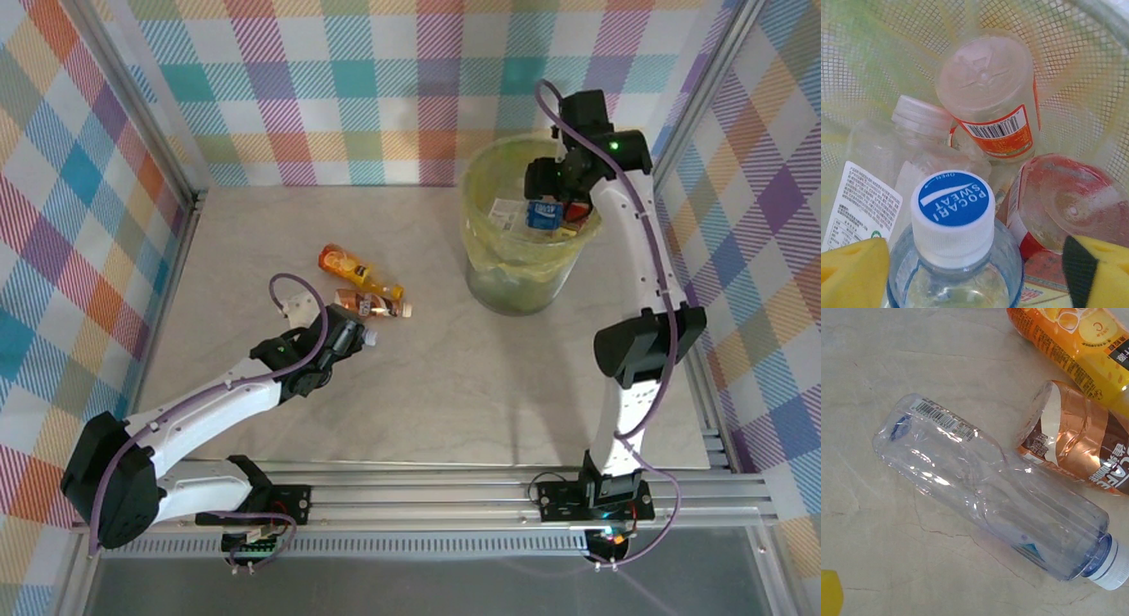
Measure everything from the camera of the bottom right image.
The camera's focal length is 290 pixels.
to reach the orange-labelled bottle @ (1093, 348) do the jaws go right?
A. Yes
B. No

A

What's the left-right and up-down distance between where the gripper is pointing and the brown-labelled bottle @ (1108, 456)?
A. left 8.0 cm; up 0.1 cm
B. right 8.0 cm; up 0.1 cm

B

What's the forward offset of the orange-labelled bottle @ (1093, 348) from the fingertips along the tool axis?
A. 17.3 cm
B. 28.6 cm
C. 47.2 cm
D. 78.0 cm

A

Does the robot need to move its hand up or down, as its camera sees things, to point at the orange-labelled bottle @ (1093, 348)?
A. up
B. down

A

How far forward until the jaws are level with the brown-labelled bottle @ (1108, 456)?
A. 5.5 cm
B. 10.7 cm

B

